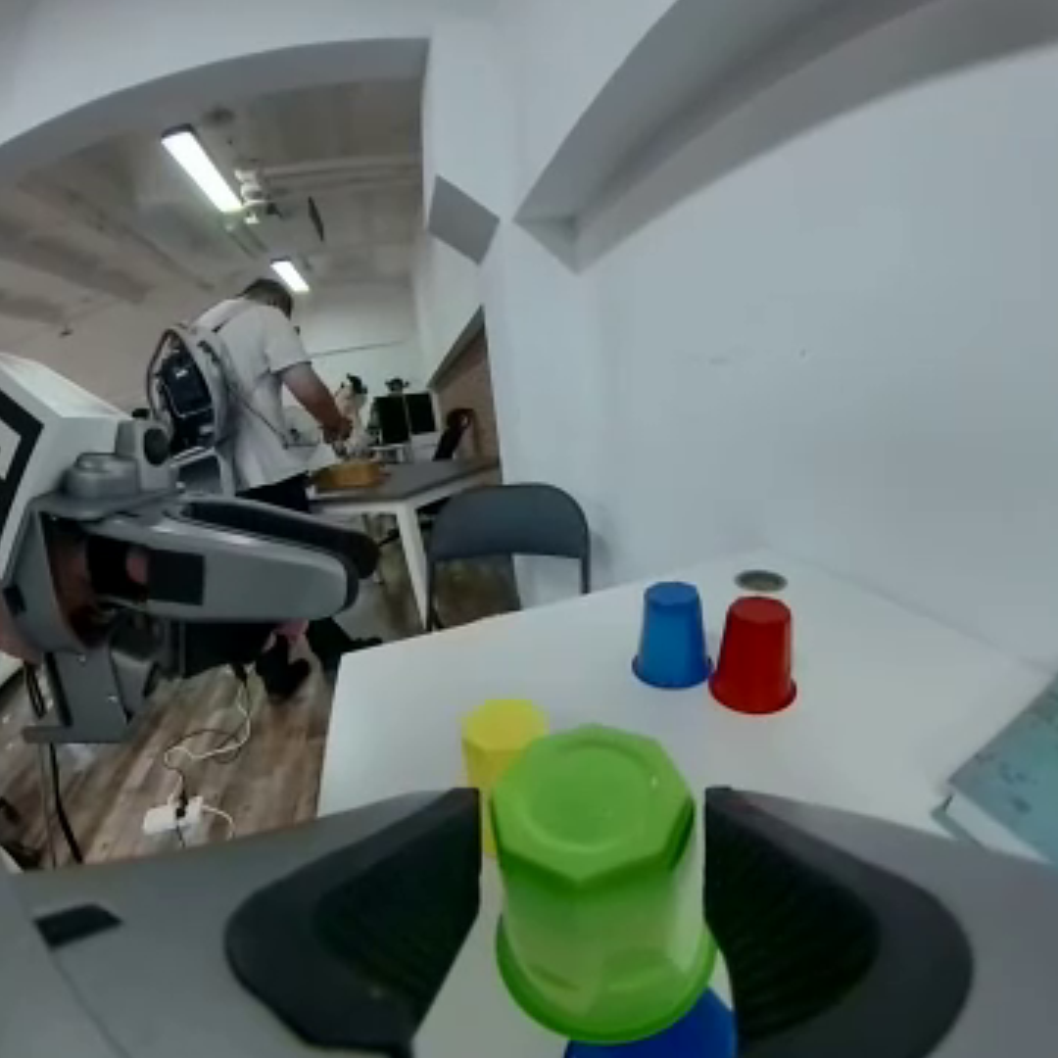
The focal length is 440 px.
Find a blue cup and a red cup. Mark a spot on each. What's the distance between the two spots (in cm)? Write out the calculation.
Blue cup: pixel (674, 656), depth ≈ 36.8 cm
Red cup: pixel (750, 677), depth ≈ 32.9 cm
Gap across the image ≈ 5.4 cm
Depth gap = 36.8 − 32.9 = 3.9 cm
Total distance = √(gap across the image² + depth gap²) = √(5.4² + 3.9²) = 6.7 cm
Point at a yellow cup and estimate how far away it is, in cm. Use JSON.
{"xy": [504, 724], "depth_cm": 23.4}
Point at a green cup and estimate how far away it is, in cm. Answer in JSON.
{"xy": [601, 950], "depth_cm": 8.8}
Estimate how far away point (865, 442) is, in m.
0.46
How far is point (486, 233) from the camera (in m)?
1.05
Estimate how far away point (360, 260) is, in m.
4.06
